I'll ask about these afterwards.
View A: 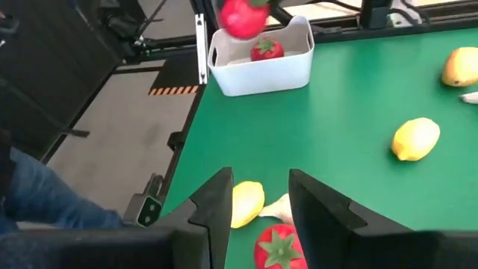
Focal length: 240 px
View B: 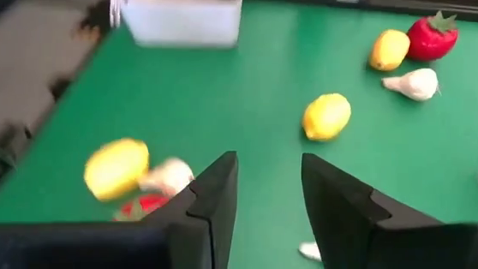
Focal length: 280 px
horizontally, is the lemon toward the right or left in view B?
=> right
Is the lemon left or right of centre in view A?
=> right
